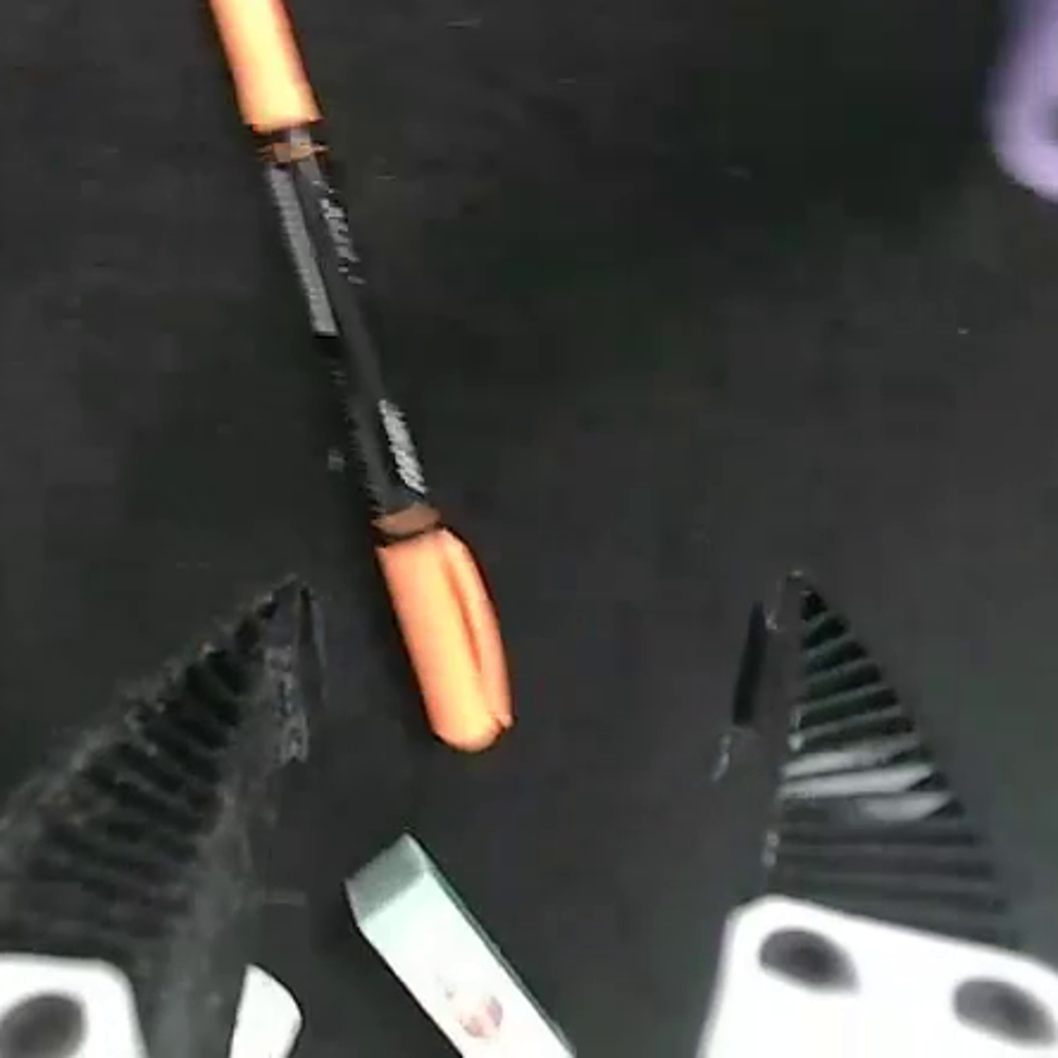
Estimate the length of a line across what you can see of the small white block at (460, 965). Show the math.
Real span ≈ 1.8 cm
Edges: (416, 1000), (492, 942)
Span in pixels = √((492 - 416)² + (1000 - 942)²) = 96 px
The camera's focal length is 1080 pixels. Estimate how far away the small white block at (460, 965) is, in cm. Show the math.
Distance from the camera = focal length · real span / span in pixels = 1080 · 1.8 / 96 = 20.2 cm
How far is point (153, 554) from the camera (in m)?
0.20
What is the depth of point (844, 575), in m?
0.25
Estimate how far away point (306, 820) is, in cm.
21.2
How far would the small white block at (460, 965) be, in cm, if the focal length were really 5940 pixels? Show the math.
Distance from the camera = focal length · real span / span in pixels = 5940 · 1.8 / 96 = 111.4 cm
